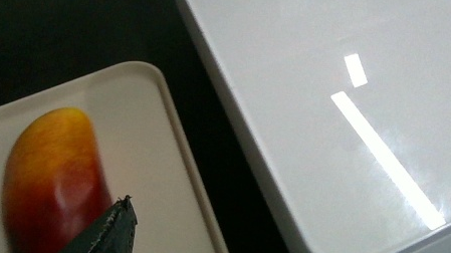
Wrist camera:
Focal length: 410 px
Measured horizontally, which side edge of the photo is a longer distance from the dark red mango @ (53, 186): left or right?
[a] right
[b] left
a
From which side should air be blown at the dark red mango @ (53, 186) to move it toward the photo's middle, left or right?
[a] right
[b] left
b
